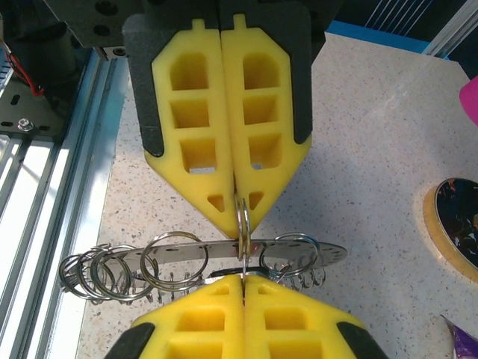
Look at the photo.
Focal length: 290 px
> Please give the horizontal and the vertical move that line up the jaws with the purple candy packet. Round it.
right by 22 centimeters, down by 20 centimeters
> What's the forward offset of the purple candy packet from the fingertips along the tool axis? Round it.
about 12 centimeters
